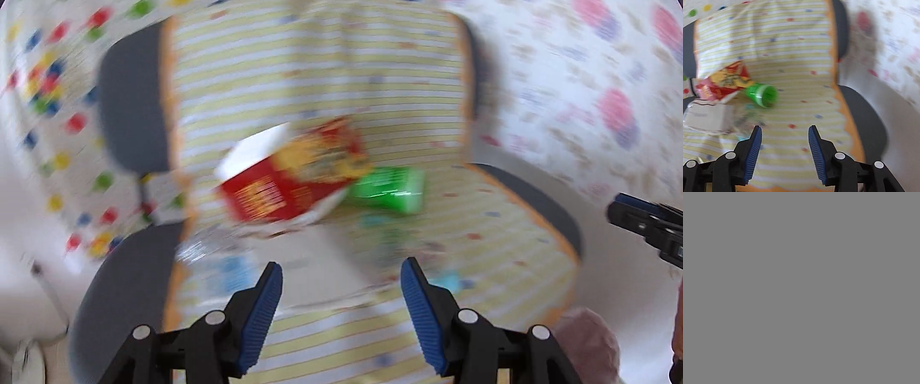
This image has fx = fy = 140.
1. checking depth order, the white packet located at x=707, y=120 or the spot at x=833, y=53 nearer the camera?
white packet located at x=707, y=120
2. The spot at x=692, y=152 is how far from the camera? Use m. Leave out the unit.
0.25
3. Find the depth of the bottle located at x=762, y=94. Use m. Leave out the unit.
0.36
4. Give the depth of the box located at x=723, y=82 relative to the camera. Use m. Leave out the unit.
0.37
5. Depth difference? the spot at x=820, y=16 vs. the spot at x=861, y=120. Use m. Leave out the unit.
0.09
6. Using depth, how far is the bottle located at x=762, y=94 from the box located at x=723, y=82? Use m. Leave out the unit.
0.14
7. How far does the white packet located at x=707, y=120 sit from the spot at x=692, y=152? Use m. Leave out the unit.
0.11
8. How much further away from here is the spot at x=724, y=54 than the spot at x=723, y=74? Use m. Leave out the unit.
0.07
